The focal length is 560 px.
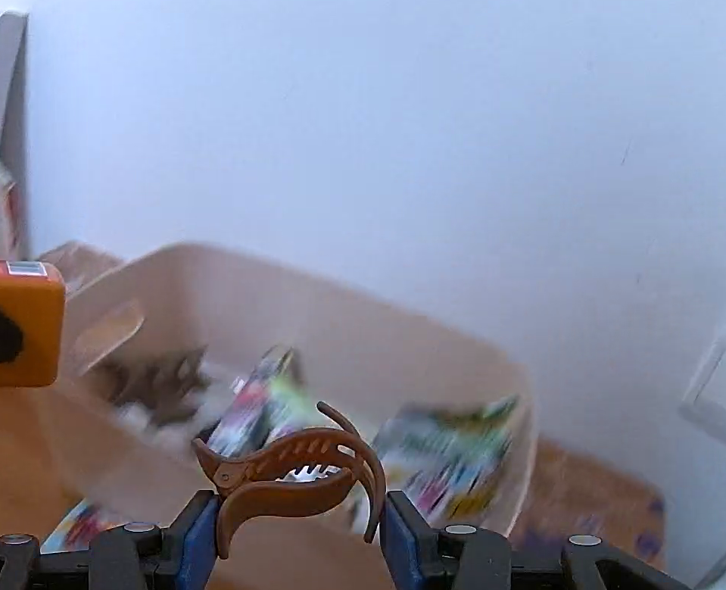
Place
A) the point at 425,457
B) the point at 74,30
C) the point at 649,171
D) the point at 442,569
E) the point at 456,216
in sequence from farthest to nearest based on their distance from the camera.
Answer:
the point at 74,30 → the point at 456,216 → the point at 649,171 → the point at 425,457 → the point at 442,569

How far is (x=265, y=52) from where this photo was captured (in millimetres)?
436

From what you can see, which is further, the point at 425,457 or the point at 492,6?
the point at 492,6

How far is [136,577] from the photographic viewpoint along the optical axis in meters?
0.070

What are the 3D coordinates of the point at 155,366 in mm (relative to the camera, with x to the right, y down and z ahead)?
(-145, 48, 373)

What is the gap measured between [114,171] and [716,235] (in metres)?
0.550

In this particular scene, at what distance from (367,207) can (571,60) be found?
19.8cm

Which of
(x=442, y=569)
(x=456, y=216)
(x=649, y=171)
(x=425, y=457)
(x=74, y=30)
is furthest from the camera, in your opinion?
(x=74, y=30)

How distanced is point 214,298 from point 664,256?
1.099 ft

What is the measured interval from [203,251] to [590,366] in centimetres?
31.1

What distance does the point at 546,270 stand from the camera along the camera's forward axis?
1.357 ft

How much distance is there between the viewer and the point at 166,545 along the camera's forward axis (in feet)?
0.286

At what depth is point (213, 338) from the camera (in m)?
0.416

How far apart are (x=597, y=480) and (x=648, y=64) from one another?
1.106 feet

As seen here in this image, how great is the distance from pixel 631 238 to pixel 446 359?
169mm

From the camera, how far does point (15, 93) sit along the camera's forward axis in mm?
551

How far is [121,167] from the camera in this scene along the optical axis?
1.743ft

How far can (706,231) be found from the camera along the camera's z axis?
1.164 ft

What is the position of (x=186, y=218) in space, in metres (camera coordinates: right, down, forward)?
(-0.168, -0.077, 0.522)

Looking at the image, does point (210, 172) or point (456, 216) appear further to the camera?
point (210, 172)

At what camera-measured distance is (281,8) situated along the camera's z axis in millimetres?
417

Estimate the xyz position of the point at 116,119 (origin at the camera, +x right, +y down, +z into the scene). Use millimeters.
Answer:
(-243, -185, 512)

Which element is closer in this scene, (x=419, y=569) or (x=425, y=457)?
(x=419, y=569)
